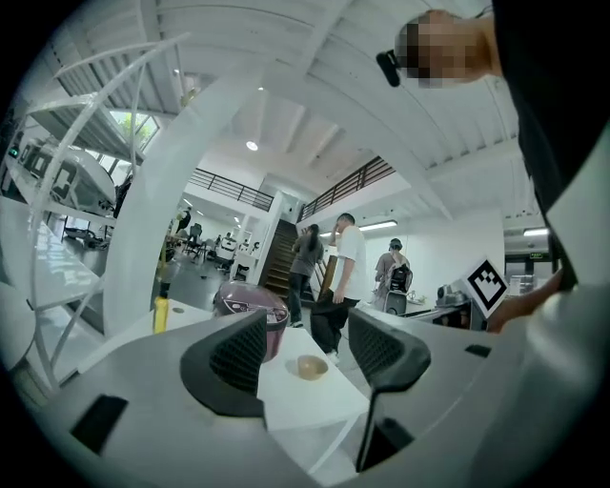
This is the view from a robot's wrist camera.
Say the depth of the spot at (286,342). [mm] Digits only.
611
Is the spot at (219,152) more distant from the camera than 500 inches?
no
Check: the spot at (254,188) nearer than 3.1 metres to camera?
no
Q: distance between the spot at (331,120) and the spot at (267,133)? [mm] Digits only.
6161
